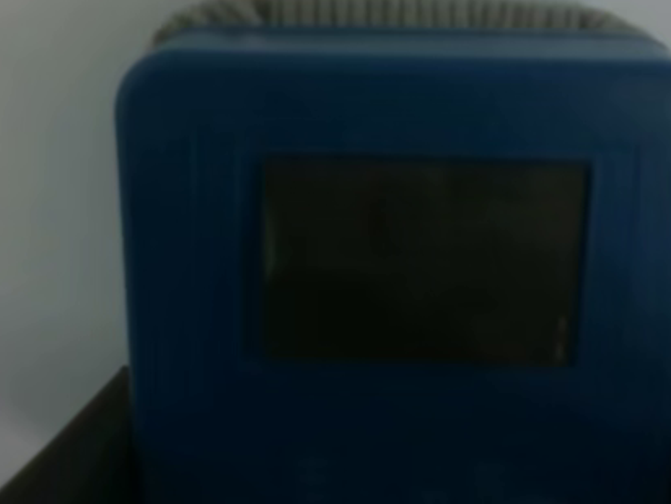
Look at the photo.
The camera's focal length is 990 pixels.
What distance is the eraser at (x=421, y=307) from the camera at (millimeters)? Number only.
Answer: 97
Give me the depth of the spot at (x=653, y=172). I need it in millimeters. Number only.
Answer: 92
How far does the spot at (x=152, y=4) lie from the point of view of this shot (millimeters)? Number only.
Answer: 118
Report the depth value at the spot at (x=285, y=490). I need it in millimeters. Number only.
Answer: 103
What's the depth to the spot at (x=481, y=390) (millimeters)? Number only.
Answer: 99
Camera-to-spot at (x=293, y=415) range (millimeters)? Number only.
Answer: 100
What distance is the spot at (x=508, y=84) from the camera at (millimeters)? Number only.
Answer: 90
